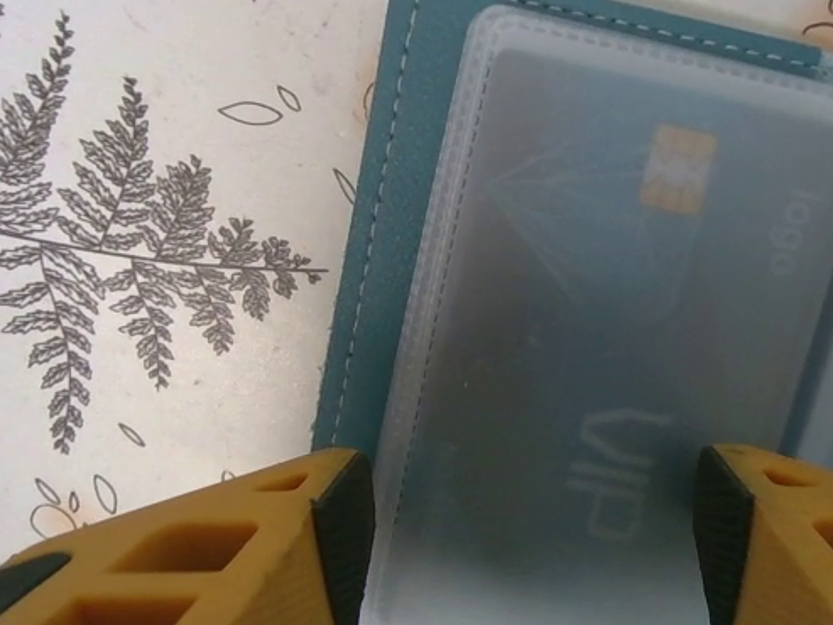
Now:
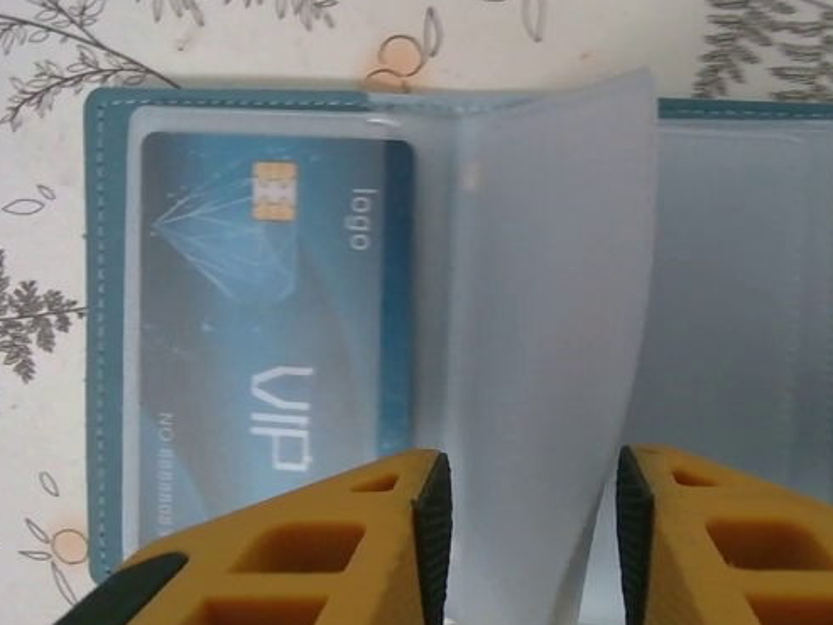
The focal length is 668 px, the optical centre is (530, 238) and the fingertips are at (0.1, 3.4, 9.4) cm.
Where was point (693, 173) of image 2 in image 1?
out of view
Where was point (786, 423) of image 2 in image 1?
out of view
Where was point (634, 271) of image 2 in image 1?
out of view
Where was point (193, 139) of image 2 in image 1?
[571, 72]
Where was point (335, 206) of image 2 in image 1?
[759, 209]
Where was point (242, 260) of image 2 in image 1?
[606, 258]
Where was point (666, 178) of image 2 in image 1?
out of view
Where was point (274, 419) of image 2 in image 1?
[602, 474]
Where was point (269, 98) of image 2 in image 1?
[678, 30]
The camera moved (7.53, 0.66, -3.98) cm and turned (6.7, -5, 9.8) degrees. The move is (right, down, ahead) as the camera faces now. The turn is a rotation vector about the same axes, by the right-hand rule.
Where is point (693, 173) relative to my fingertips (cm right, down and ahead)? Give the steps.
Same point in image 1: out of view, so can't triangulate
Depth ≈ 12.0 cm
Right of the camera = (x - centre x) × depth / focal length = (693 - 530) × 12.0 / 668 = 2.9 cm
Down from the camera = (y - centre y) × depth / focal length = (173 - 238) × 12.0 / 668 = -1.2 cm
From the fingertips = (right, down, depth) - fingertips = (2.9, -1.2, 12.0) - (0.1, 3.4, 9.4) = (2.8, -4.6, 2.6) cm
Would closing now pinch that exact spot? no
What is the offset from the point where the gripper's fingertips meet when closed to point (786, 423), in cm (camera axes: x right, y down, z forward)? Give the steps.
Same point in image 1: out of view, so can't triangulate
Depth ≈ 12.3 cm
Right of the camera = (x - centre x) × depth / focal length = (786 - 530) × 12.3 / 668 = 4.7 cm
Down from the camera = (y - centre y) × depth / focal length = (423 - 238) × 12.3 / 668 = 3.4 cm
From the fingertips = (right, down, depth) - fingertips = (4.7, 3.4, 12.3) - (0.1, 3.4, 9.4) = (4.6, 0.0, 2.9) cm
Would closing now pinch that exact spot? no
